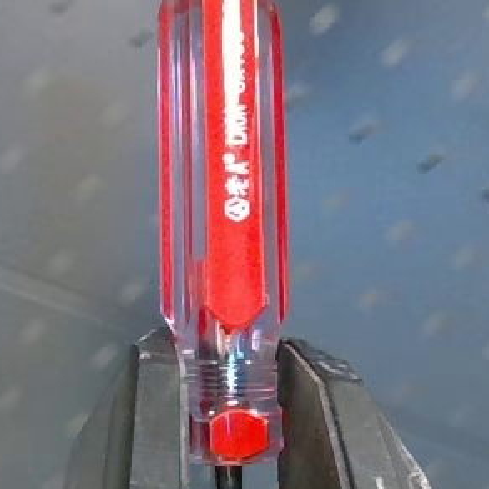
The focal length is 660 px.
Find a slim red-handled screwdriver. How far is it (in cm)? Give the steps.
Pixel: (224, 291)
Endpoints: (160, 266), (285, 264)
Size in pixels = √((285 - 160)² + (266 - 264)²) = 125 px
Actual size ≈ 2.3 cm
Depth = focal length × actual size / size in pixels = 660 × 2.3 / 125 = 12.1 cm
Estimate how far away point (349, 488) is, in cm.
8.3
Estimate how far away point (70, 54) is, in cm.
21.2
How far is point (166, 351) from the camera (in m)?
0.110
